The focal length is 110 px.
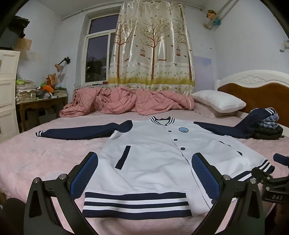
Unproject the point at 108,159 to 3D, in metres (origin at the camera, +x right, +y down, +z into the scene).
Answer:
(-0.102, 0.113, 0.296)

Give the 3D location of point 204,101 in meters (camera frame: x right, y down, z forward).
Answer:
(0.681, -0.217, 1.101)

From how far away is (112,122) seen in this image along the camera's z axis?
2.395ft

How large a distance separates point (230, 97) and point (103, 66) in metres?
1.83

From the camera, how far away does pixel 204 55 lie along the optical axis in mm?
1354

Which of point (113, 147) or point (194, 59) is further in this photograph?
point (194, 59)

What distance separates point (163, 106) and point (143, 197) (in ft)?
3.61

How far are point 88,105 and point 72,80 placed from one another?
0.87 m

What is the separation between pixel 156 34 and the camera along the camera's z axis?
1.30 metres

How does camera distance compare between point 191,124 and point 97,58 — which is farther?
point 97,58

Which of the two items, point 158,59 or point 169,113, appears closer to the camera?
point 169,113

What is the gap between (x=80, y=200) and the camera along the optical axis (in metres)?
0.16

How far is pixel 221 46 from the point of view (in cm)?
109.6

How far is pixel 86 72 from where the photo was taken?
1610 mm

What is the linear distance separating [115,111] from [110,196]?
97.6 cm

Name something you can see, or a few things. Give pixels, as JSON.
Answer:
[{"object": "bed", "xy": [45, 159]}]

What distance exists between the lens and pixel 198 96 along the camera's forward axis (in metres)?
1.22

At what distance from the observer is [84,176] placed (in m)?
0.08
